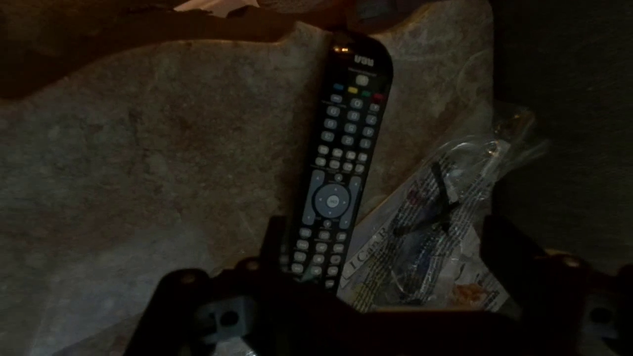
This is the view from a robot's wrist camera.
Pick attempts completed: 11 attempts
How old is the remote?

Can't tell from the photo.

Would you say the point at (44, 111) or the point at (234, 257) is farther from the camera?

point at (234, 257)

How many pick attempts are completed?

11 attempts.

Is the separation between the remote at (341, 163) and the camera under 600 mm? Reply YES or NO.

YES.

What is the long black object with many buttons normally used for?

It is normally used to control a TV or similar device from a distance.

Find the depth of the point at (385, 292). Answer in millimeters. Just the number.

305

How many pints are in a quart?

2 pints.

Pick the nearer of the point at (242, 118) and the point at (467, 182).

point at (242, 118)

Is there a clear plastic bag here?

Yes, there is a clear plastic bag in view.

